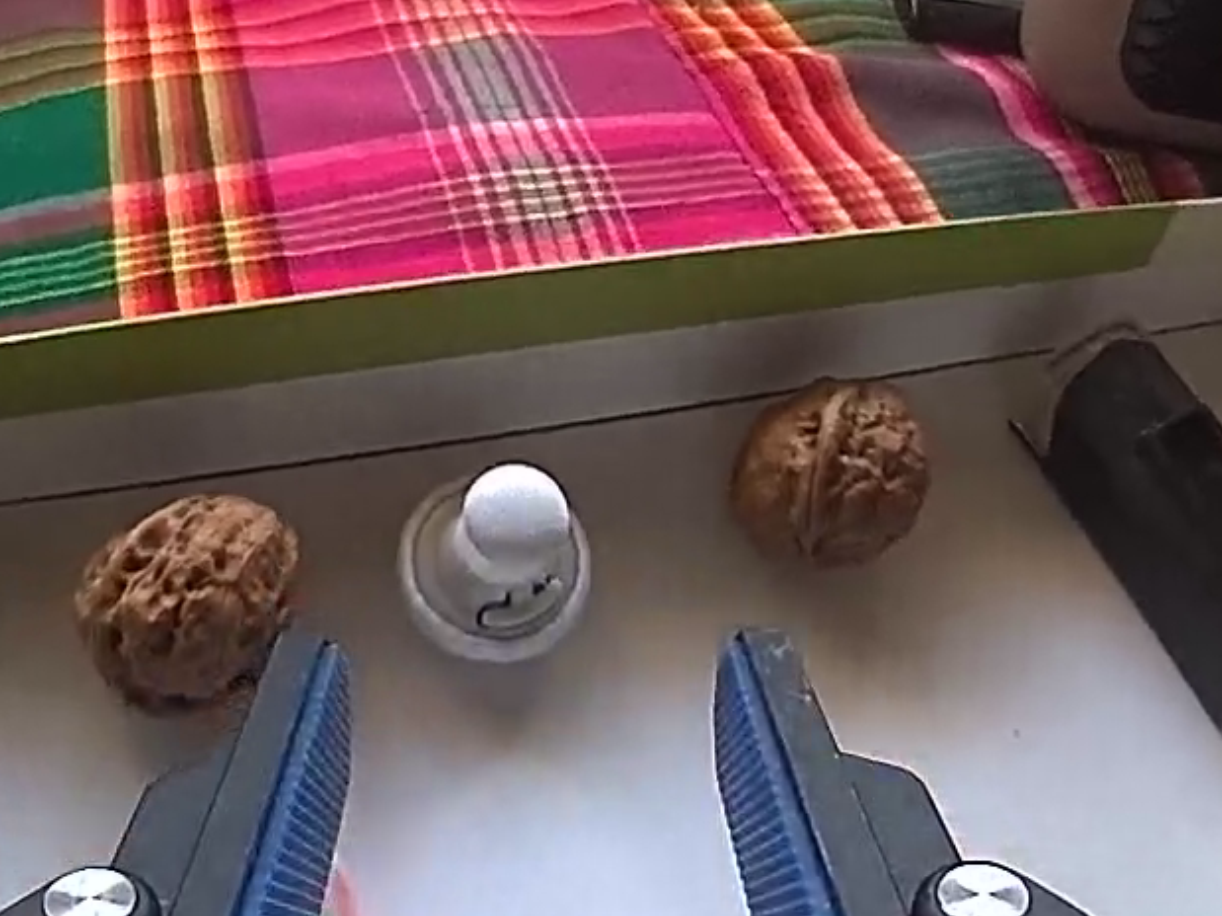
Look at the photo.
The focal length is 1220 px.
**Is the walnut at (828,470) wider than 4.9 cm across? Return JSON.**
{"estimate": false}

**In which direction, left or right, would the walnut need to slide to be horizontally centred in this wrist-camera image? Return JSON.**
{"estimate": "left"}

